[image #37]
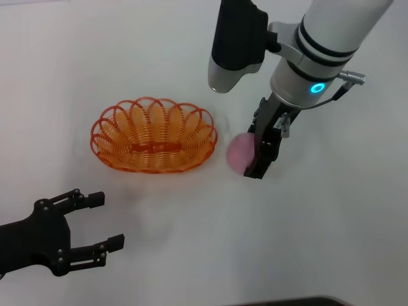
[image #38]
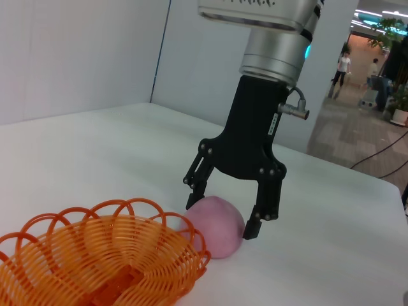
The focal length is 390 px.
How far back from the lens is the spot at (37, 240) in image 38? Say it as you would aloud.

twenty-seven centimetres

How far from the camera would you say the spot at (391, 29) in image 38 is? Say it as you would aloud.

three hundred fifty-five centimetres

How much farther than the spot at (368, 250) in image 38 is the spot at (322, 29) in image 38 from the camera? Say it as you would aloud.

thirty-one centimetres

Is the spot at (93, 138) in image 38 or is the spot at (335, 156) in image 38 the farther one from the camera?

the spot at (335, 156) in image 38

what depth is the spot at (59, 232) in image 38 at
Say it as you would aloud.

twenty-eight centimetres

